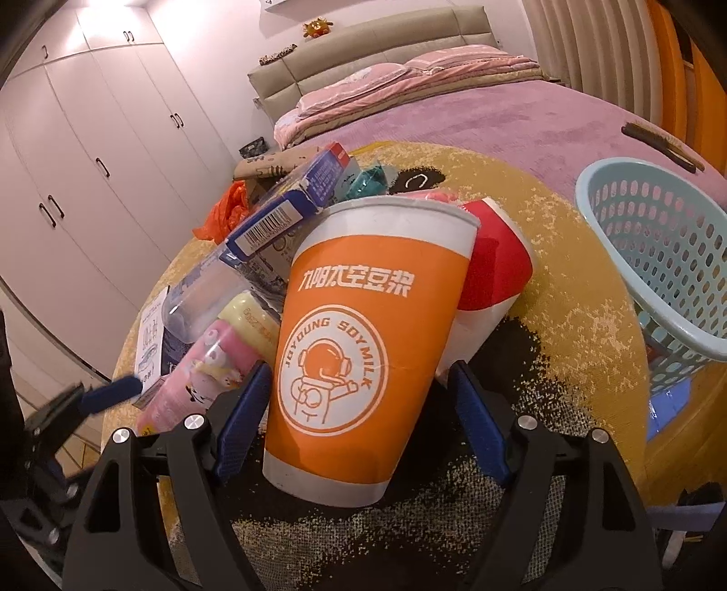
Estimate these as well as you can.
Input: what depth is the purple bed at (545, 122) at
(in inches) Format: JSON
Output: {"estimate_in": 26.2}
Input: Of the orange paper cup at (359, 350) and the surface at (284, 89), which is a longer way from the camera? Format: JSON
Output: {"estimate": "surface at (284, 89)"}
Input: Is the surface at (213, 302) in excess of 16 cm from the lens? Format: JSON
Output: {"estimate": true}
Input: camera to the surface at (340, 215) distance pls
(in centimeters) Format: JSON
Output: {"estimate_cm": 11.1}
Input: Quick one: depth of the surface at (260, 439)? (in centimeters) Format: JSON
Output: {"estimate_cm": 15.0}
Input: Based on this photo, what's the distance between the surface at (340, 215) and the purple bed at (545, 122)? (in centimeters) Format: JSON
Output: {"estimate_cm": 101.1}
